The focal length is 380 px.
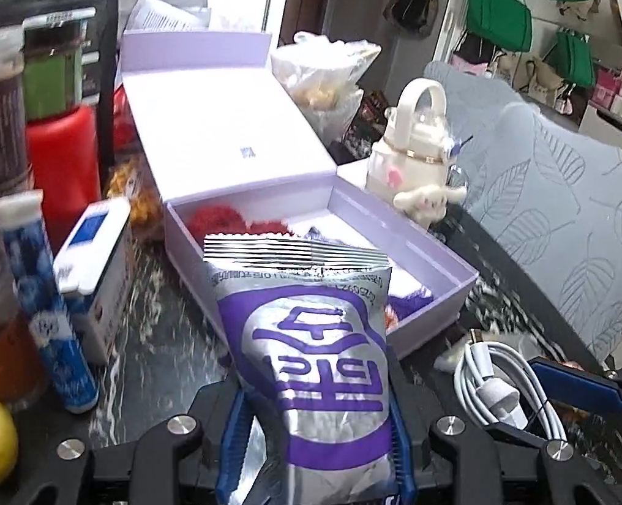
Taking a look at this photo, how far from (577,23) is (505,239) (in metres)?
2.50

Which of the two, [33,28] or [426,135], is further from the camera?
[426,135]

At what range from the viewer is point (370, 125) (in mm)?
876

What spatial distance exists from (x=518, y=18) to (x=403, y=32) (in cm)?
87.4

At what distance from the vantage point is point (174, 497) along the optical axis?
0.182ft

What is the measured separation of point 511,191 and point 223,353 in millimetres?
570

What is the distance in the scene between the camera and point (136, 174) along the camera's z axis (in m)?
0.38

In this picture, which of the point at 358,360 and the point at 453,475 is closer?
the point at 453,475

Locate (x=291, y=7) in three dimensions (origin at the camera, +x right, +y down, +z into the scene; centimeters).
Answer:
(-20.4, -251.6, 326.0)

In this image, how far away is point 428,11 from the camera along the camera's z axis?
1.84m

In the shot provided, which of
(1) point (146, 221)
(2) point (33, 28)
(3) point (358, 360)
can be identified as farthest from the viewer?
(1) point (146, 221)

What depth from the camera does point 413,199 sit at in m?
0.39

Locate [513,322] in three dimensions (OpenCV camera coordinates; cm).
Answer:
(23.1, 7.9, 38.0)

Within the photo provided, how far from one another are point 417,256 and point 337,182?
5.58 inches

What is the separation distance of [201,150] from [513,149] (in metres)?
0.54

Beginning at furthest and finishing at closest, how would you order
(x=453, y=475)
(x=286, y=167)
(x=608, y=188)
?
(x=608, y=188) → (x=286, y=167) → (x=453, y=475)

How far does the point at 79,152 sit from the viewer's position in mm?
260

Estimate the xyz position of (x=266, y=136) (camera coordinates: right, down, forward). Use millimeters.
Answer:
(-54, -140, 437)

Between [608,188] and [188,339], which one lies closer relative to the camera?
[188,339]

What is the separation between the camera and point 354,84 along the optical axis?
1.943ft

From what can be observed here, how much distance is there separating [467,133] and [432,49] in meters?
1.33

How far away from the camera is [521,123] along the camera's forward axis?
1.922 feet

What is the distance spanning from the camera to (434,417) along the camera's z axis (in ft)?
0.27
